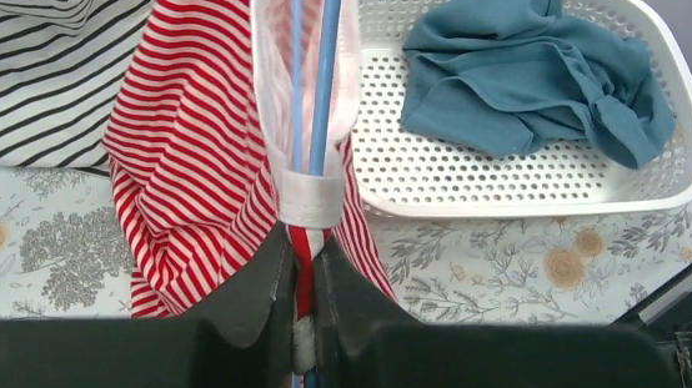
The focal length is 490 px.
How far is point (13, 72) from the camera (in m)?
0.459
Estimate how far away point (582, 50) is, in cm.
47.1
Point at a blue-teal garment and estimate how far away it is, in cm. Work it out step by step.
Location: (531, 61)
Opposite edges: (402, 49), (652, 71)
Span in pixels = √((652 - 402)² + (71 - 49)²) = 251 px
True span ≈ 24.2 cm
Distance from the camera = focal length × true span / span in pixels = 490 × 24.2 / 251 = 47.2 cm
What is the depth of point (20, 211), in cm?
44.1
